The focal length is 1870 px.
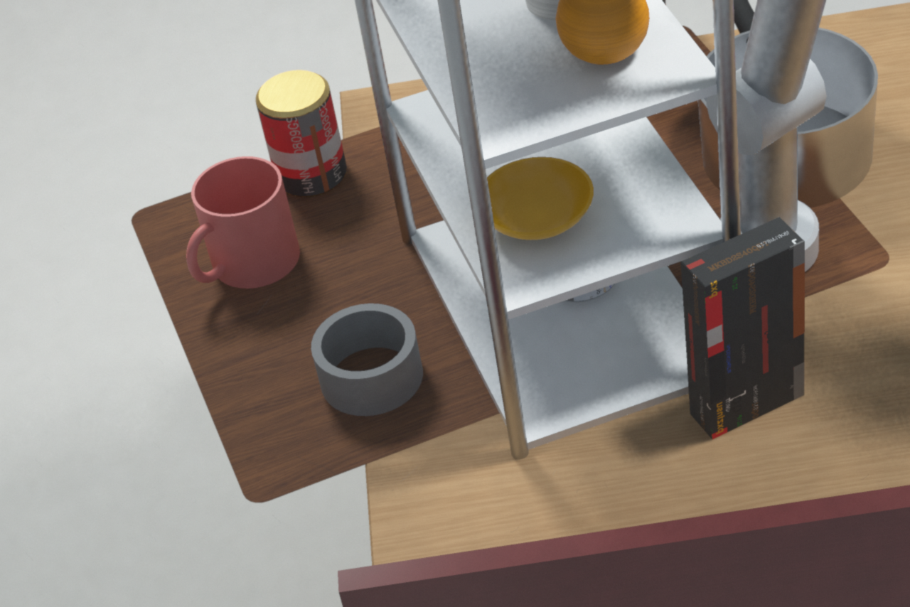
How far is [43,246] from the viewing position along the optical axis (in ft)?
9.35

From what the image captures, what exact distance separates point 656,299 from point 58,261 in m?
1.36

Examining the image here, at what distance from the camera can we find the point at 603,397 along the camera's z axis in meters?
1.63

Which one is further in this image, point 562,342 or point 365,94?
point 365,94

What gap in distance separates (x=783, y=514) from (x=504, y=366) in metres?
0.28

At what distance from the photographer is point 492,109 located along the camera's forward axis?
4.682ft

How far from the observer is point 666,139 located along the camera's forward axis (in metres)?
1.88

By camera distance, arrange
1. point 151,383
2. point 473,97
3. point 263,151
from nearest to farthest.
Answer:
1. point 473,97
2. point 151,383
3. point 263,151

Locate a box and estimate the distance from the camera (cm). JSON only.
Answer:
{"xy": [745, 326], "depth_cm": 151.8}

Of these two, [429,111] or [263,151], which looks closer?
[429,111]

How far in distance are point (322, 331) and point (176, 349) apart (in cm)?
101.1

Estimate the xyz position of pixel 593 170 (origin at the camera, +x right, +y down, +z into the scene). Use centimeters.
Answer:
(11.9, -11.4, 160.4)

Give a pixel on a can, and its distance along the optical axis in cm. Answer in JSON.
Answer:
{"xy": [302, 132], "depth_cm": 182.8}

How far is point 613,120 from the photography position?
1402mm

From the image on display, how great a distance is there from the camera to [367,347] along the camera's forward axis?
172.1 cm

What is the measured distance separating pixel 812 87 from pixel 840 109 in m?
0.28

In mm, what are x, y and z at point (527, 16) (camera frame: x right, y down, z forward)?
(58, -231, 1508)

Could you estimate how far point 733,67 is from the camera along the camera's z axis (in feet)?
4.59

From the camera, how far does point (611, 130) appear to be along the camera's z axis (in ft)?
5.38
